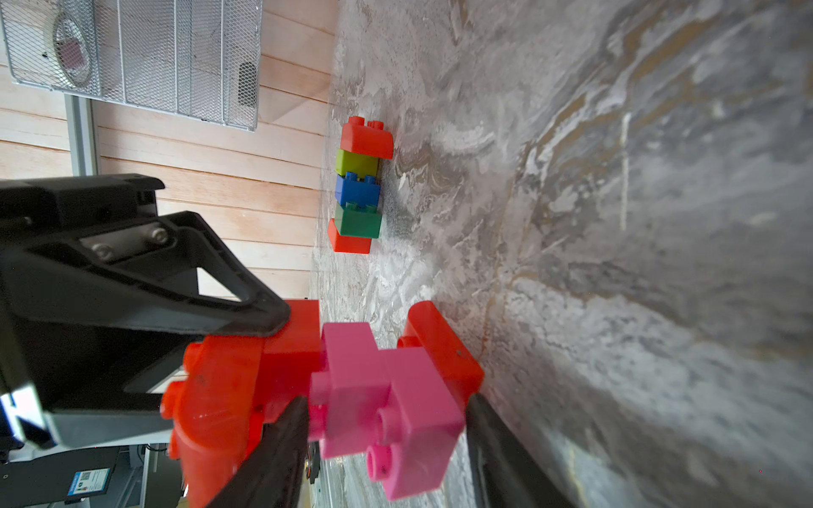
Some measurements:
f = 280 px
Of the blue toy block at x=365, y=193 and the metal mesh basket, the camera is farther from the metal mesh basket.
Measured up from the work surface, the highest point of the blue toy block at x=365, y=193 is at 0.031 m.
